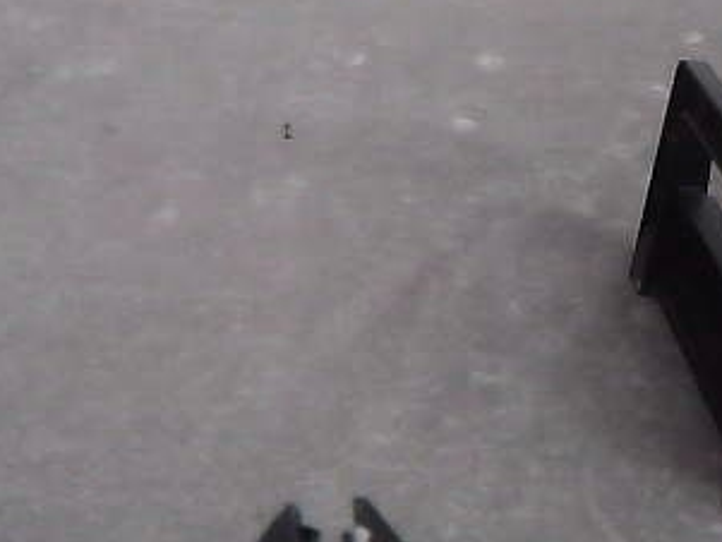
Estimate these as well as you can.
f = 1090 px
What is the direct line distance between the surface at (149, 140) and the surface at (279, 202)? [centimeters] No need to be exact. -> 8 cm
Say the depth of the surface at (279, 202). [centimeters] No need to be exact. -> 42 cm
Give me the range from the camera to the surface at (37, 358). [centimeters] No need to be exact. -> 33 cm
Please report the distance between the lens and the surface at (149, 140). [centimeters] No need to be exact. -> 46 cm
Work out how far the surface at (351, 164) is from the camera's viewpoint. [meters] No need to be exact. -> 0.45 m
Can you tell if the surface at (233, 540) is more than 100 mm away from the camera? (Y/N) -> Y
